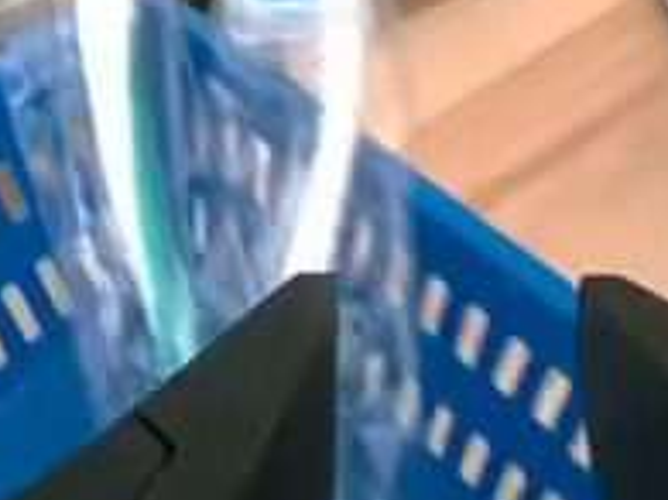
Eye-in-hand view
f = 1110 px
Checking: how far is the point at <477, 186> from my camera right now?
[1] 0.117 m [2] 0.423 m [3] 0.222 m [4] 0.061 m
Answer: 3
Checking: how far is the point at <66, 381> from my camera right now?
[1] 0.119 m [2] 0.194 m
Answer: 2
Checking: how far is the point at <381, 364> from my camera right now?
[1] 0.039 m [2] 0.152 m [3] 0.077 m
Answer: 2
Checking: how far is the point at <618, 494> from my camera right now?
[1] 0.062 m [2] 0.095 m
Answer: 2
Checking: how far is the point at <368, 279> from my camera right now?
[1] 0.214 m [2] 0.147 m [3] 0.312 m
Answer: 2
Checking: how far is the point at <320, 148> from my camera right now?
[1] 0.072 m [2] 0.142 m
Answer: 2
